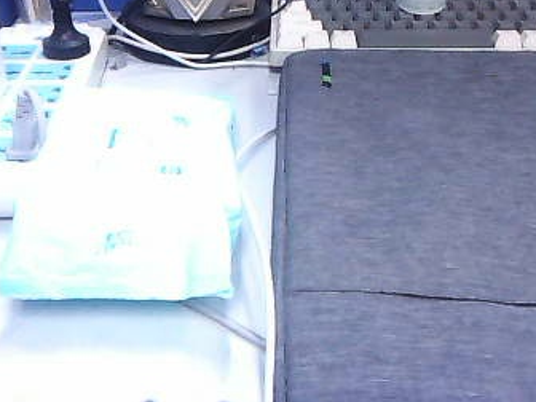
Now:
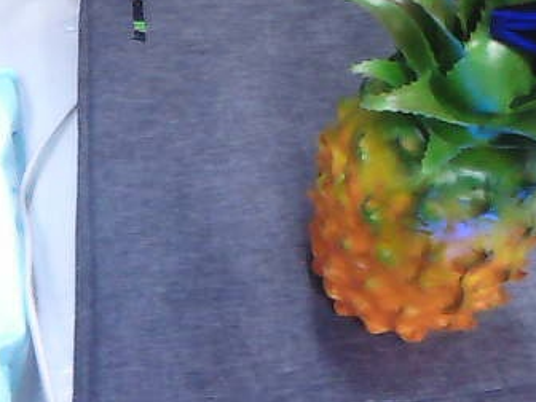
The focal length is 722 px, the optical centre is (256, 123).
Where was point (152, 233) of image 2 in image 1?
[334, 186]
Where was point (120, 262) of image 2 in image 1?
[309, 199]
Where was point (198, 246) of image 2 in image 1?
[371, 196]
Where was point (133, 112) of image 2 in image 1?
[320, 123]
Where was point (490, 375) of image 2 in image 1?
out of view
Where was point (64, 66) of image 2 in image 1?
[266, 112]
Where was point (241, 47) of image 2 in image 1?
[408, 94]
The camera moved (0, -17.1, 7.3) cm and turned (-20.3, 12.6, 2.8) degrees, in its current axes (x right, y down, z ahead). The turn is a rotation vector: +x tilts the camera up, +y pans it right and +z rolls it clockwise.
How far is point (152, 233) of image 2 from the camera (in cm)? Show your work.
Same point in image 1: (334, 186)
Lens distortion: small
With the camera's turn undone = (334, 186) rotated by (20.3, -12.6, -2.8) degrees = (169, -76)
Shift in y = -76 - 233 = -309 px
Pixels from centre = -76 - 123 = -199 px
Depth = (focal length * move down - pixels from centre * move ahead) / shift = (722 * (-17.1) - (-199) * 7.3) / (-309) = (-12346.2 - (-1452.7)) / (-309) = -10893.5 / (-309) = 35.3 cm
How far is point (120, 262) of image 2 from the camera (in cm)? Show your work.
Same point in image 1: (309, 199)
Lens distortion: small
With the camera's turn undone = (309, 199) rotated by (20.3, -12.6, -2.8) degrees = (144, -61)
Shift in y = -61 - 262 = -323 px
Pixels from centre = -61 - 123 = -184 px
Depth = (focal length * move down - pixels from centre * move ahead) / shift = (722 * (-17.1) - (-184) * 7.3) / (-323) = (-12346.2 - (-1343.2)) / (-323) = -11003 / (-323) = 34.1 cm
